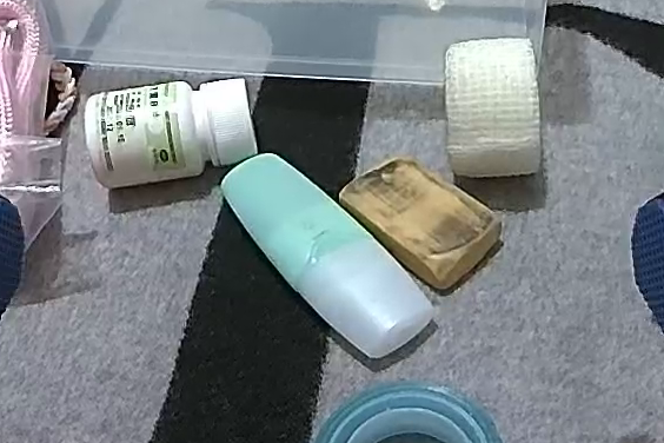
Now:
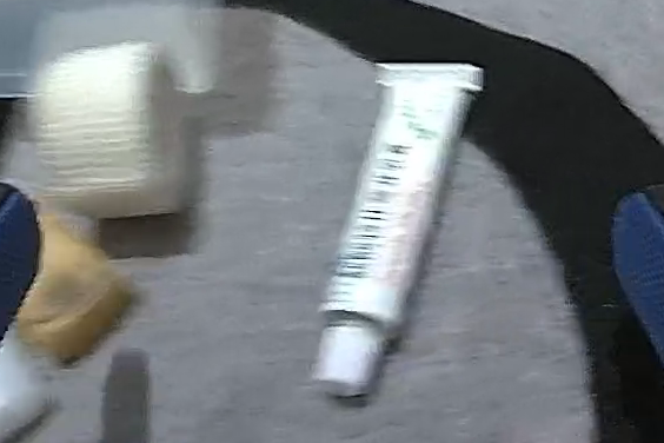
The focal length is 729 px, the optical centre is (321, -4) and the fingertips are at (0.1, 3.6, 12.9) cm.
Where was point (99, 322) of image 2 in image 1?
[476, 257]
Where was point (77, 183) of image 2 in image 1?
[481, 142]
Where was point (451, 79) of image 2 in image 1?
out of view
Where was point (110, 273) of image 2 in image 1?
[489, 219]
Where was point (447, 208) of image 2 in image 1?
out of view
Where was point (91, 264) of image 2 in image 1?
[471, 211]
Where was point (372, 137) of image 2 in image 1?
out of view
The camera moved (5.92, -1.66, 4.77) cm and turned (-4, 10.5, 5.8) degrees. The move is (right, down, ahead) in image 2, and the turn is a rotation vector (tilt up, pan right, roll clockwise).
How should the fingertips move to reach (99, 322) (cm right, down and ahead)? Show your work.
In image 1: (476, 257)
Lens distortion: too large to triangulate
Depth by eye ≈ 13.6 cm
Right of the camera ≈ -4.6 cm
Down from the camera ≈ 6.8 cm
From the fingertips = (right, down, depth) − fingertips = (-4.6, 6.8, 13.6) − (0.1, 3.6, 12.9) = (-4.7, 3.2, 0.7) cm
Between the fingers? no
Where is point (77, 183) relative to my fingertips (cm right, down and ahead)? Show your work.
In image 1: (481, 142)
Lens distortion: too large to triangulate
Depth by eye ≈ 14.3 cm
Right of the camera ≈ -5.1 cm
Down from the camera ≈ 3.9 cm
From the fingertips = (right, down, depth) − fingertips = (-5.1, 3.9, 14.3) − (0.1, 3.6, 12.9) = (-5.2, 0.3, 1.4) cm
Between the fingers? no
